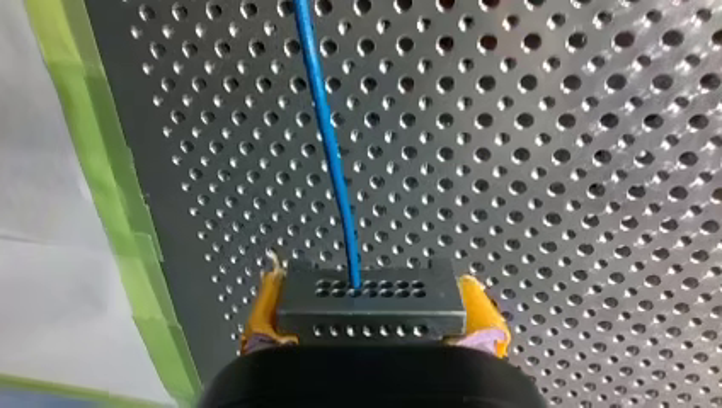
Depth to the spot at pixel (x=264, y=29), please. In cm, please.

About 26.9cm from the camera.

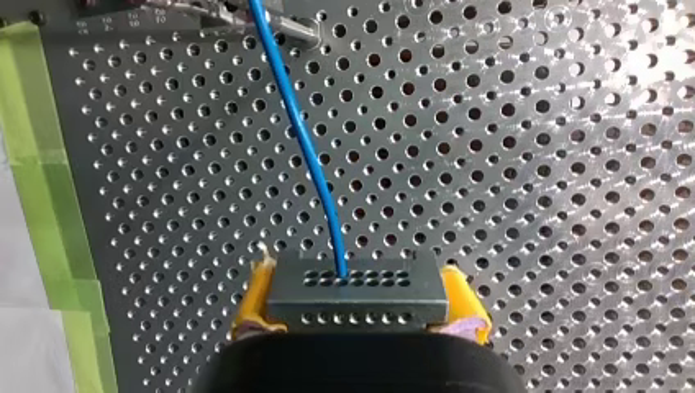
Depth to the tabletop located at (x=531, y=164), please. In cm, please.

About 31.2cm from the camera.

